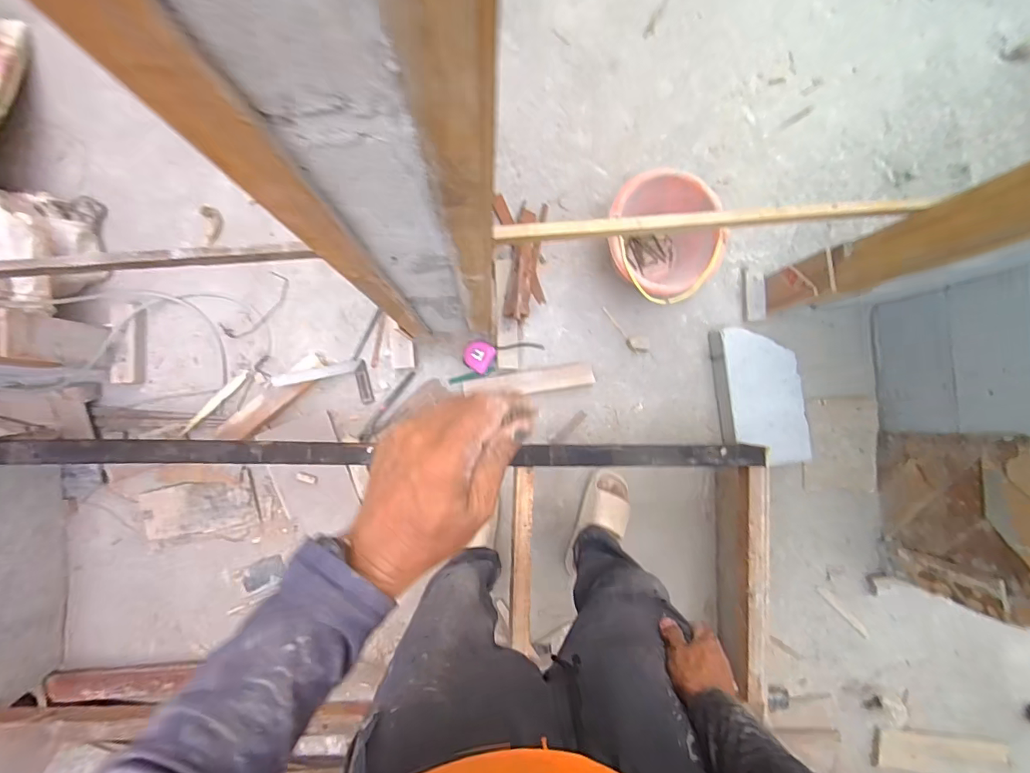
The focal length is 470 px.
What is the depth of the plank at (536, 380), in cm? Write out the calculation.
Edge pixels: (462, 391), (593, 373)
Real size ≈ 35.4 cm
Size in pixels = √((593 − 462)² + (391 − 373)²) = 132 px
Depth = focal length × real size / size in pixels = 470 × 35.4 / 132 = 126.0 cm
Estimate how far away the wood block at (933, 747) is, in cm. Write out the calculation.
Edge pixels: (872, 747), (1010, 761)
Real size ≈ 35.5 cm
Size in pixels = √((1010 − 872)² + (761 − 747)²) = 139 px
Depth = focal length × real size / size in pixels = 470 × 35.5 / 139 = 120.0 cm
